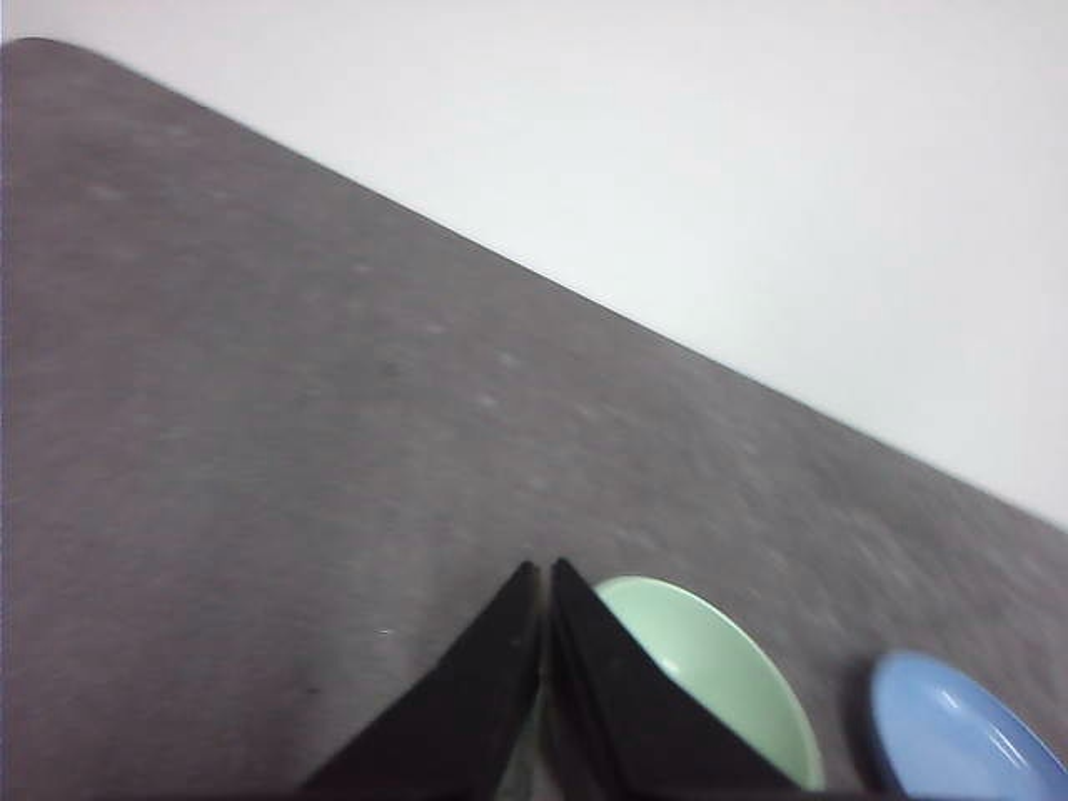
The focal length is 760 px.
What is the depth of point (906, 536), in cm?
76.5
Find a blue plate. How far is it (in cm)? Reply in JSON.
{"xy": [952, 741], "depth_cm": 52.4}
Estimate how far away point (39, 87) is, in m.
0.556
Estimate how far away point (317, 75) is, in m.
0.656
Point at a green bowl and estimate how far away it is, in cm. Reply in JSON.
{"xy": [698, 646], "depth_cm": 40.6}
